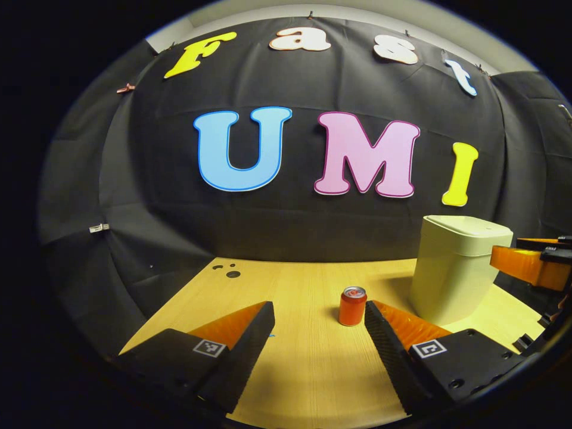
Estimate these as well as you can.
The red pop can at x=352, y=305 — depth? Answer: 35.2 centimeters
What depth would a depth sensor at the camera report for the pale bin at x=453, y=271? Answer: 24.7 centimeters
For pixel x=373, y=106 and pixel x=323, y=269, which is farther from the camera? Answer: pixel x=323, y=269
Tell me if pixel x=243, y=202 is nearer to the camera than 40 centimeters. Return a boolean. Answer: false
